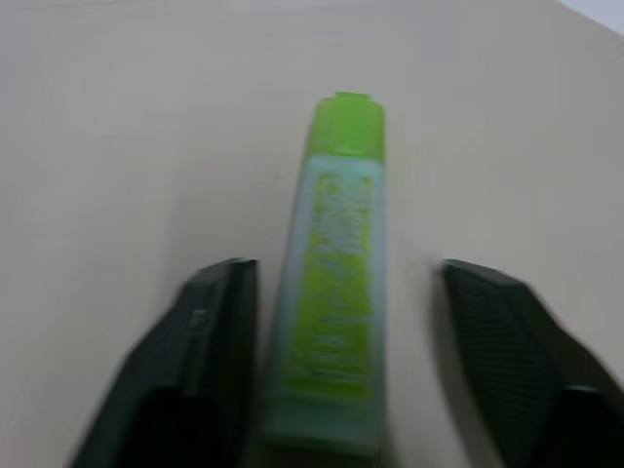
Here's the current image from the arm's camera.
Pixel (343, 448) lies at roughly 2.7 inches from the camera.
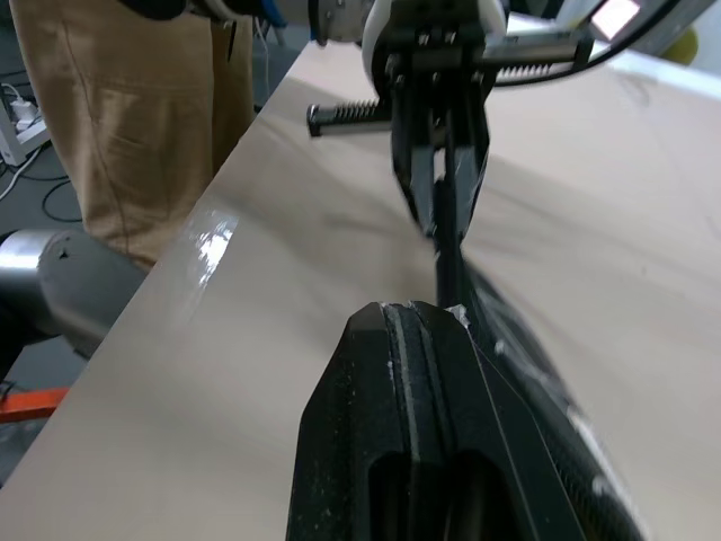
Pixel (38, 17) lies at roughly 17.2 inches from the camera.
